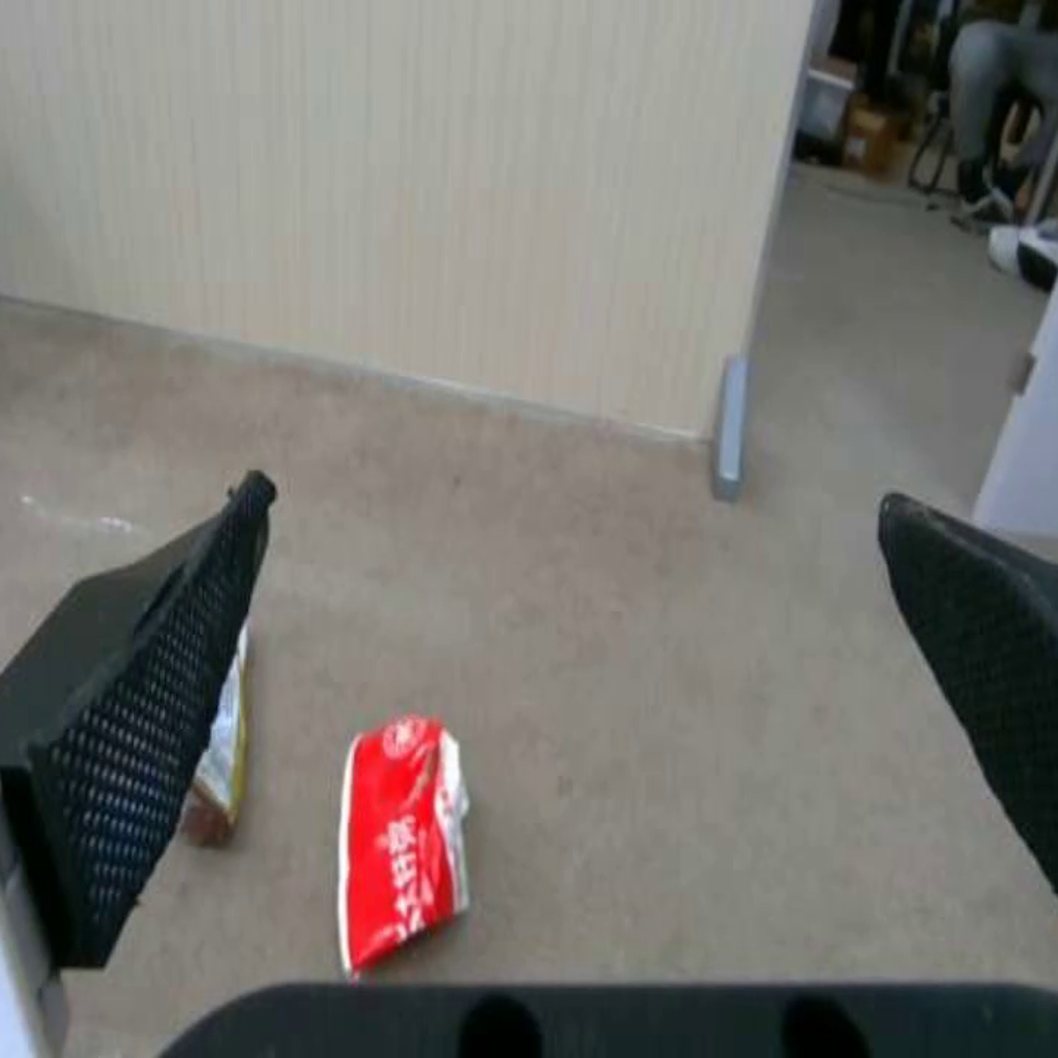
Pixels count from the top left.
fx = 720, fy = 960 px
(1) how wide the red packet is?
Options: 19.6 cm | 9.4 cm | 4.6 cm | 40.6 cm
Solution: 9.4 cm
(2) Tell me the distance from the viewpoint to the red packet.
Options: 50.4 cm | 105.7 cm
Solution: 50.4 cm
